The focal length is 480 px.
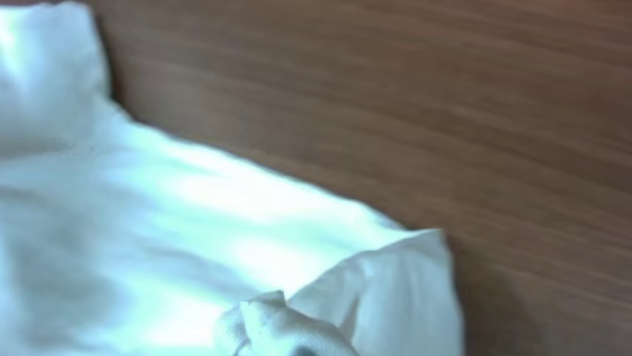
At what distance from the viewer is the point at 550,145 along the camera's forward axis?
0.269 m

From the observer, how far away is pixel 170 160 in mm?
295

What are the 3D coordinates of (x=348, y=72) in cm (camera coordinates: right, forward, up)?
(2.0, 29.3, 6.3)

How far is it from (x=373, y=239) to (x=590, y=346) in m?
0.123

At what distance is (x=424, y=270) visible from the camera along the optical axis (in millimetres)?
251

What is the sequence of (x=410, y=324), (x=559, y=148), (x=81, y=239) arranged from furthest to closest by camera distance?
(x=81, y=239) → (x=559, y=148) → (x=410, y=324)

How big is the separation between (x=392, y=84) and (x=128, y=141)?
170 mm

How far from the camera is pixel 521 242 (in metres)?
0.260

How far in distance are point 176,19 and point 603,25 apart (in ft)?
0.845

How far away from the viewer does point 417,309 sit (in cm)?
24.8

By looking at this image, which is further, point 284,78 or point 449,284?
point 284,78

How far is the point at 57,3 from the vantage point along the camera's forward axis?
33.1 centimetres

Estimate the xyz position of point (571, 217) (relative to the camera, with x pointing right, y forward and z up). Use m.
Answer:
(0.137, 0.260, -0.022)

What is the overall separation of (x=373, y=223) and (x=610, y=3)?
18.3 centimetres

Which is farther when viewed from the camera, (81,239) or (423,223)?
(81,239)

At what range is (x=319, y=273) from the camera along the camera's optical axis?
0.871 feet

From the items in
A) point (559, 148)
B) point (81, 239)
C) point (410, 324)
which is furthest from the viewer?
point (81, 239)

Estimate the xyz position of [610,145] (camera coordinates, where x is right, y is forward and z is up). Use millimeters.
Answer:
(160, 266, 17)

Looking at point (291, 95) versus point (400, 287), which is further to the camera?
point (291, 95)

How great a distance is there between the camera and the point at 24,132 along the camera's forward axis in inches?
12.31

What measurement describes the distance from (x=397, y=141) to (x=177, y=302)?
0.524 feet

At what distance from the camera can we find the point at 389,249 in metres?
0.256

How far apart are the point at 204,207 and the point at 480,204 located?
160mm
